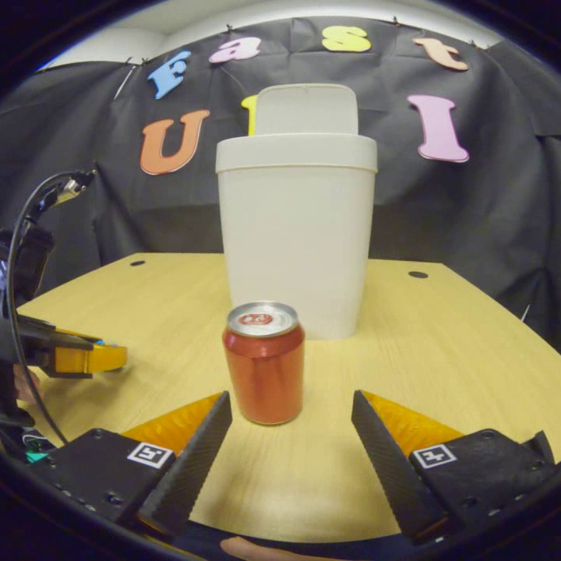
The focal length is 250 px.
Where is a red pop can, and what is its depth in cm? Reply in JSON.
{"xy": [263, 333], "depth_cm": 17.2}
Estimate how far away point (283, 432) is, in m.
0.195
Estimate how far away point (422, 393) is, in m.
0.232
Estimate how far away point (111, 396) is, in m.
0.203
